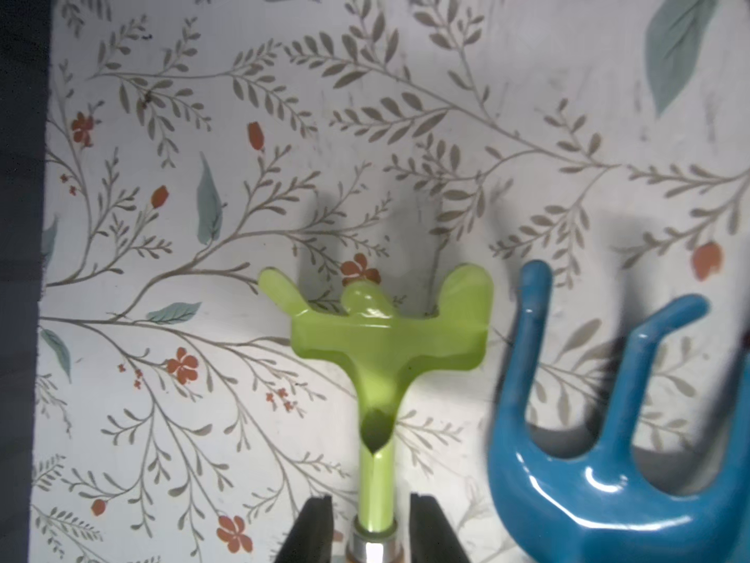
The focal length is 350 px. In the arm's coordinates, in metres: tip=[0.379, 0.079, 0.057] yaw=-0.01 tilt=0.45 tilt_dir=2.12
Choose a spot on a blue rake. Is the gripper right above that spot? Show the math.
Blue rake: at (623, 541)
Spot straight below the gripper: (393, 442)
Error right in the image ≈ 0.075 m
Error up in the image ≈ -0.019 m
Image right, in the arm's axes = (cos(yaw), sin(yaw)) = (cos(-0.01), sin(-0.01)) = (1.000, -0.010)
Image up, in the arm's axes = (-sin(yaw), cos(yaw)) = (0.010, 1.000)
Move = error right · image right + error up · image up = 0.075 · (1.000, -0.010) + (-0.019) · (0.010, 1.000) = (0.075, -0.020) m
Target = tip + move = (0.379, 0.079) + (0.075, -0.020) = (0.454, 0.059) m
Length of the move = √(0.075² + (-0.020)²) = 0.078 m
Lined up (within 0.02 m)? 0.078 ≥ 0.02, so no
